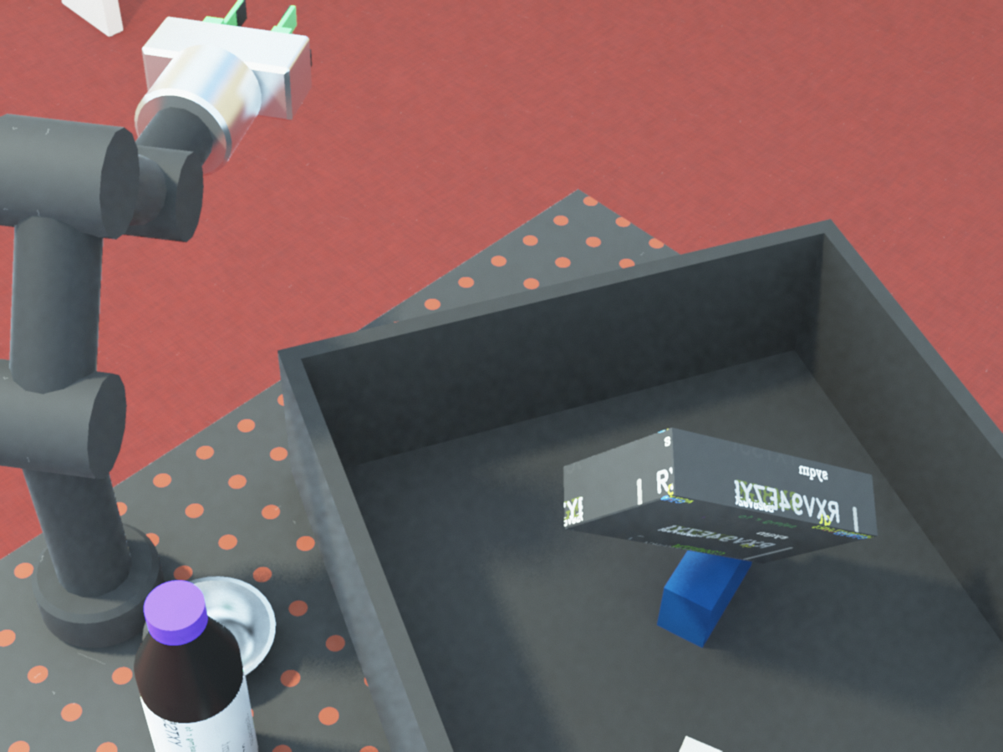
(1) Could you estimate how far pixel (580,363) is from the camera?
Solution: Seen from the camera, pixel (580,363) lies at a depth of 101.4 centimeters.
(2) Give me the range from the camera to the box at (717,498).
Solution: In camera coordinates, the box at (717,498) has a depth of 77.7 centimeters.
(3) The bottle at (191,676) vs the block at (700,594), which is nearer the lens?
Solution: Between the block at (700,594) and the bottle at (191,676), the nearer to the camera turns out to be the bottle.
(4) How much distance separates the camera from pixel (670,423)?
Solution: Seen from the camera, pixel (670,423) lies at a depth of 104.0 centimeters.
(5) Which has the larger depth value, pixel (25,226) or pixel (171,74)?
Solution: Looking at pixel (25,226) and pixel (171,74), the one further back is pixel (171,74).
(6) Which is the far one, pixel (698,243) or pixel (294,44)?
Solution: Between pixel (698,243) and pixel (294,44), the one lying at greater depth is pixel (698,243).
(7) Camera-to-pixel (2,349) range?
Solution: From the viewpoint of this photo, pixel (2,349) is 237.4 centimeters away.
